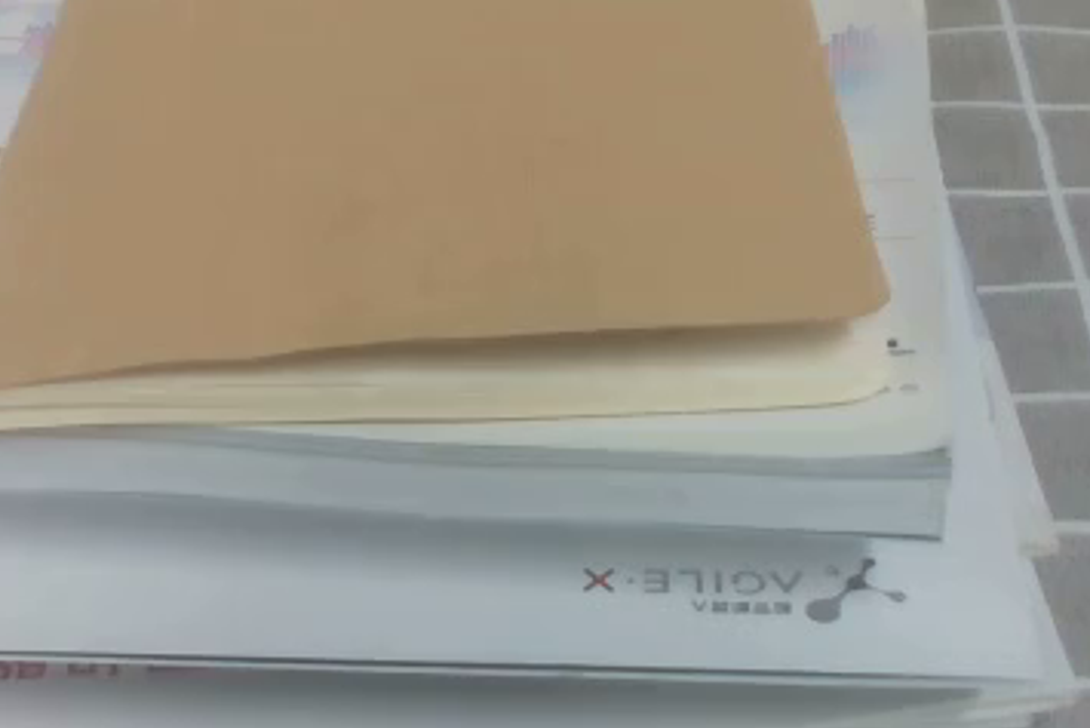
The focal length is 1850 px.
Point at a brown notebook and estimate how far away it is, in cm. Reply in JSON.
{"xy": [397, 109], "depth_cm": 30.7}
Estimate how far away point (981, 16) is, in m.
0.48
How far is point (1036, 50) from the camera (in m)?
0.46
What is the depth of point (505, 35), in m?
0.32
